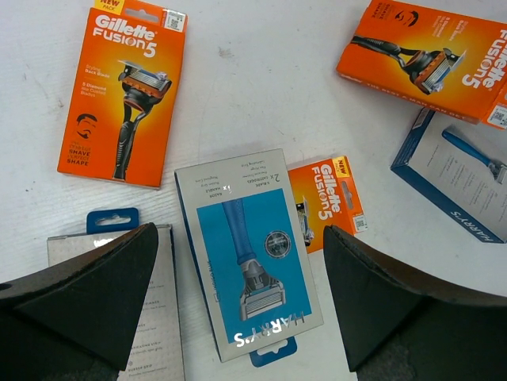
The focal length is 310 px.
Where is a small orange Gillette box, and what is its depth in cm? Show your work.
Position in the image: (131, 61)
Edge pixels: (75, 82), (174, 100)
Apparent span = √((174 − 75)² + (100 − 82)²) = 101 px
Actual span ≈ 9.8 cm
Depth = focal length × actual span ÷ apparent span = 310 × 9.8 ÷ 101 = 30.1 cm
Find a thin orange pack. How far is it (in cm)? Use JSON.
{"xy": [325, 190], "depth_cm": 37.1}
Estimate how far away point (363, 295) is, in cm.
9.7
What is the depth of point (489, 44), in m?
0.328
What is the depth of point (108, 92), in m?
0.318
